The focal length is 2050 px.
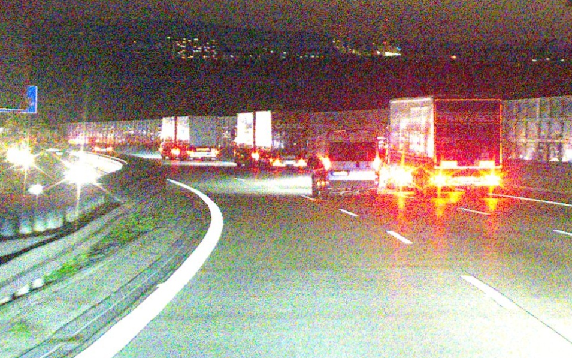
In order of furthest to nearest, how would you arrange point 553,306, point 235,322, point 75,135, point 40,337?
1. point 75,135
2. point 553,306
3. point 235,322
4. point 40,337

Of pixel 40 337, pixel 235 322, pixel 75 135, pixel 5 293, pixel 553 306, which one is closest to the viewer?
pixel 5 293

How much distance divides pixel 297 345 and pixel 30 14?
21.7 feet

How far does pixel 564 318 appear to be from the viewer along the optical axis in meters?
20.6

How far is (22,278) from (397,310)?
4.90 meters

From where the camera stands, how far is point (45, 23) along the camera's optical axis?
22.7 m

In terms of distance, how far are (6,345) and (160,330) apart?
2.09 meters

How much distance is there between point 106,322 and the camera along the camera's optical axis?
20.6m

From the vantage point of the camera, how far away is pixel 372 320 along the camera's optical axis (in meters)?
20.4

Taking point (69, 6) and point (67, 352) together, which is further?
point (69, 6)

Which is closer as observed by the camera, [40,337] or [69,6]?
[40,337]

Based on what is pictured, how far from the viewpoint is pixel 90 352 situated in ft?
56.9

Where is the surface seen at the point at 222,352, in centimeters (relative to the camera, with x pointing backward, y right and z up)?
(-1717, -53, -144)

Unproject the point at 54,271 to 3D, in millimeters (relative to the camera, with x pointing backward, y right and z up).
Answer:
(-20708, -2320, -925)

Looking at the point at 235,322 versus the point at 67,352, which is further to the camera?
the point at 235,322

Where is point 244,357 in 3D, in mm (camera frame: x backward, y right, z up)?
(-16551, -331, -1430)

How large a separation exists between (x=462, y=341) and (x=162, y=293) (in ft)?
24.3

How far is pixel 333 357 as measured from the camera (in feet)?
54.2

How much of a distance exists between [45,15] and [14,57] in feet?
1.91

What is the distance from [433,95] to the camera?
74683mm

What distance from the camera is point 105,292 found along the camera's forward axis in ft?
80.1

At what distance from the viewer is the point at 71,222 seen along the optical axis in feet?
83.8

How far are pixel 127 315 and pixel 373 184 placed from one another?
5090cm
